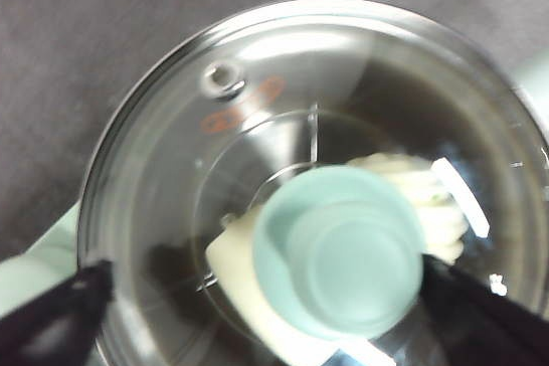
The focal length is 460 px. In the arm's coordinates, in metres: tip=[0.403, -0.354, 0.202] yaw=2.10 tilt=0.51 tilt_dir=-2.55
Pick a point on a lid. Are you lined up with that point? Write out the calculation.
Lid: pixel (290, 89)
Where the gripper would land: (270, 270)
Offset right in the picture: about 0.006 m
Offset up in the picture: about 0.060 m
Picture right, in the arm's axes = (cos(yaw), sin(yaw)) = (cos(2.10), sin(2.10)) = (-0.505, 0.863)
Picture up, in the arm's axes = (-sin(yaw), cos(yaw)) = (-0.863, -0.505)
Move = offset right * picture right + offset up * picture up = 0.006 * (-0.505, 0.863) + 0.060 * (-0.863, -0.505) = (-0.055, -0.025) m
New position = tip + move = (0.403, -0.354) + (-0.055, -0.025) = (0.348, -0.379) m
Distance to move = sqrt((-0.055)^2 + (-0.025)^2) = 0.060 m
Lined up (within 0.02 m)? 0.060 >= 0.02, so no
